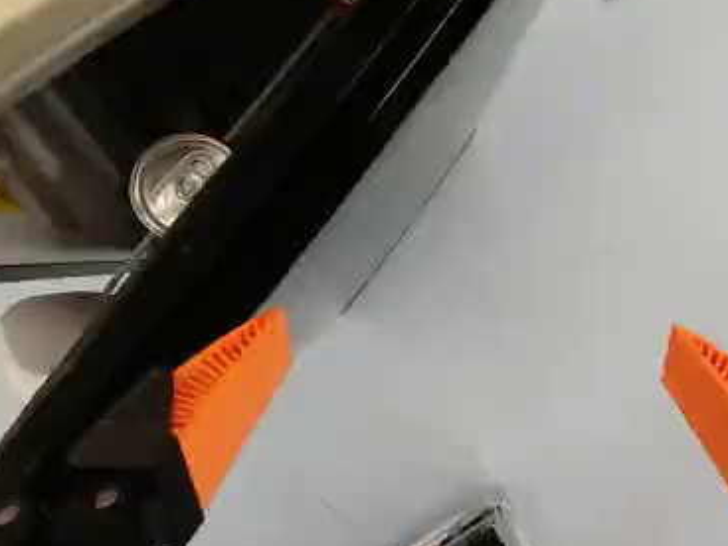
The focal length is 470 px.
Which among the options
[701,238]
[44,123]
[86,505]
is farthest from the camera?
[701,238]

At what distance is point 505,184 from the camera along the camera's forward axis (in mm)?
960

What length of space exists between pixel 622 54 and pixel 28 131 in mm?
1032

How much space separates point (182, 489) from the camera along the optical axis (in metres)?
0.13

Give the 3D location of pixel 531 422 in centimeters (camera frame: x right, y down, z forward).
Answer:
(34.6, 31.5, 96.6)

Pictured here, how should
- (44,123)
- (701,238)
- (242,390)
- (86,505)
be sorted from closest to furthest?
(86,505) < (242,390) < (44,123) < (701,238)

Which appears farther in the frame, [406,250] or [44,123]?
[406,250]

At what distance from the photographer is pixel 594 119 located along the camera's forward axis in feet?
3.08

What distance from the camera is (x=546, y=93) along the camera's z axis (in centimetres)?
94.7

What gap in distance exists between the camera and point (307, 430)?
0.99 meters

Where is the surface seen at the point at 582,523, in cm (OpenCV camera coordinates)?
(45.3, 52.7, 95.8)

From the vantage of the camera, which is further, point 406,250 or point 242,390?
point 406,250

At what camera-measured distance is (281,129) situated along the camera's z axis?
0.578ft

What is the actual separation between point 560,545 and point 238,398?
105.7 centimetres

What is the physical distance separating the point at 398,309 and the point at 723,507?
832 millimetres

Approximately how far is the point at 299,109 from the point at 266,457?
3.050 feet

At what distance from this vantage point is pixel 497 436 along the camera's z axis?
38.31 inches

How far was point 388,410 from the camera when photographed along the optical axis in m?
0.99

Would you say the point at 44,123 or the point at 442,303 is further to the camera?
the point at 442,303

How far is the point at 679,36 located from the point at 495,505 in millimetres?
1087

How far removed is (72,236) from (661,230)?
100.7cm

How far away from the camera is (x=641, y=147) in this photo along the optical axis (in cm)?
92.8

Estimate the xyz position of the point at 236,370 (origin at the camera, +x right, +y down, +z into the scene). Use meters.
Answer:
(-0.037, 0.029, 0.160)
